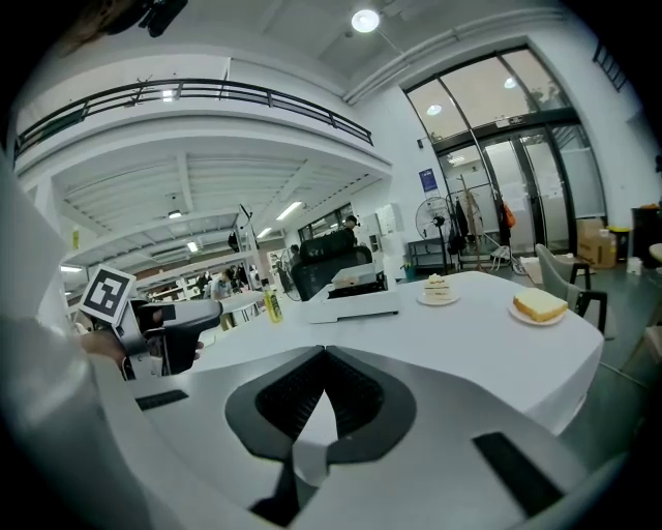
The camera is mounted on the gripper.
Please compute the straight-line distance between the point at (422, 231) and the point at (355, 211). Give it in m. That's roughly 1.951 meters.
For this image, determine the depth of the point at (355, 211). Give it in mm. 4222 millimeters.
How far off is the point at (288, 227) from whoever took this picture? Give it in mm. The depth is 4794 millimeters.
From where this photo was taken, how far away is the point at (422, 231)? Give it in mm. Around 2925 millimeters.
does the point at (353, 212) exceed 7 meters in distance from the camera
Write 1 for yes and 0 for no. 0
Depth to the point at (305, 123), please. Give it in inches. Roughly 63.2 inches.
